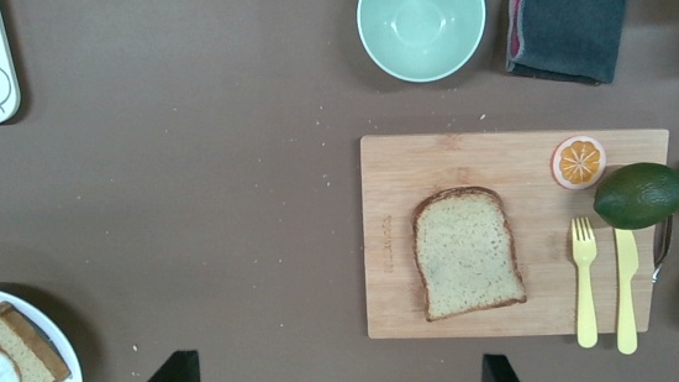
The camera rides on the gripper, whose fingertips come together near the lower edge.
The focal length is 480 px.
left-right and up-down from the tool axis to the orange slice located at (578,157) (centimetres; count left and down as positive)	[-22.8, -5.5]
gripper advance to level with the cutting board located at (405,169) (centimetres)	36.3
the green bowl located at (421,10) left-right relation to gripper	right
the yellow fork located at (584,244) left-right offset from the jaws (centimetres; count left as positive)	-24.1
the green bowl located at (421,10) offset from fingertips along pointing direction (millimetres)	342
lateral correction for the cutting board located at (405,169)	right
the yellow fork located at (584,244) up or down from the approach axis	down
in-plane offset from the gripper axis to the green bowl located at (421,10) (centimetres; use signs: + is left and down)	[-5.9, -20.3]
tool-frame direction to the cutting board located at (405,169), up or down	up
